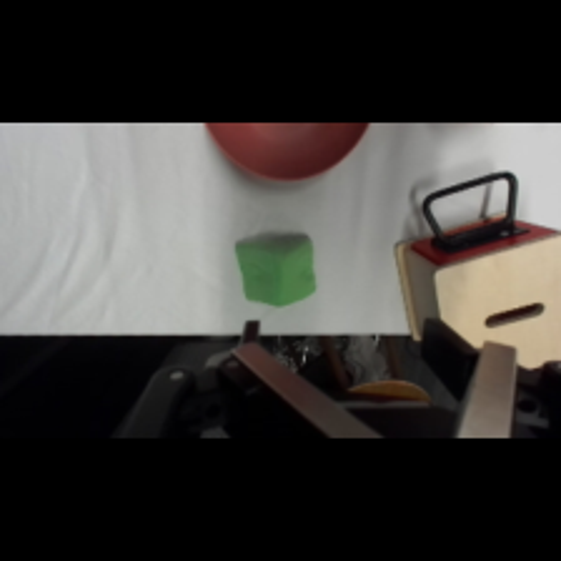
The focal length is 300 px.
**To set a cup at the far left of the pair in the image, next to which object should it go, the block @ (276, 271) or the black handle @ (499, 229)?
a) the black handle
b) the block**
b) the block

**If you were aiming the camera, would you swing it left or right to put the black handle dead centre?
a) right
b) left**
a) right

